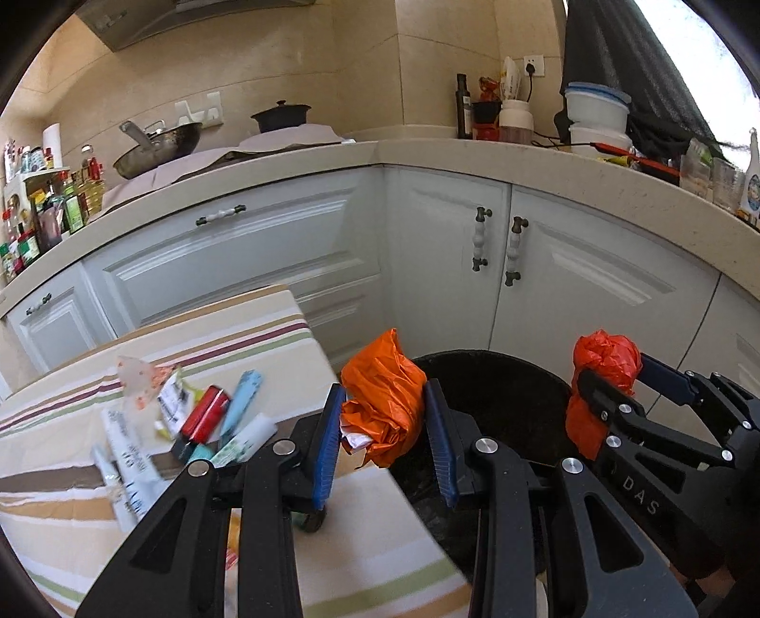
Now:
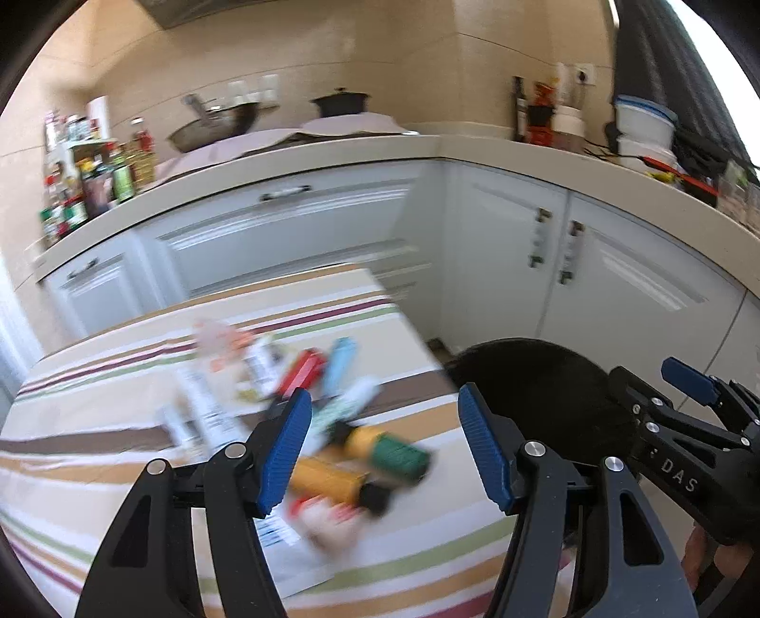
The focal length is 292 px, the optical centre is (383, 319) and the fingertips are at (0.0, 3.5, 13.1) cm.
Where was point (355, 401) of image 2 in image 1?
[248, 442]
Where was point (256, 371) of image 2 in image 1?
[168, 409]
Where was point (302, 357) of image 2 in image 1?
[204, 394]
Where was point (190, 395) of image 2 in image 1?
[110, 435]
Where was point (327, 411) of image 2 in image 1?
[223, 453]
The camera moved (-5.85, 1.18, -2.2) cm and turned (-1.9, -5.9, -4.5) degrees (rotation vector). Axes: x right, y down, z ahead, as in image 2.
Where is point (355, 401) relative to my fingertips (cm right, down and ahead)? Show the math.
Same point in image 1: (248, 442)
Lens distortion: too large to triangulate
Estimated depth ≈ 20.8 cm
Right of the camera ≈ -2.1 cm
Down from the camera ≈ 6.1 cm
Offset = (right, down, depth) − fingertips = (-2.1, 6.1, 20.8) − (0.0, 3.5, 13.1) = (-2.1, 2.6, 7.7) cm
Is that point where the fingertips would close? no
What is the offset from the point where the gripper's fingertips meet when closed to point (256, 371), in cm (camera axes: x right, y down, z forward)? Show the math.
Same point in image 1: (168, 409)
Lens distortion: too large to triangulate
Estimated depth ≈ 22.5 cm
Right of the camera ≈ -10.6 cm
Down from the camera ≈ 4.3 cm
Offset = (right, down, depth) − fingertips = (-10.6, 4.3, 22.5) − (0.0, 3.5, 13.1) = (-10.6, 0.8, 9.4) cm
Is that point where the fingertips would close? no
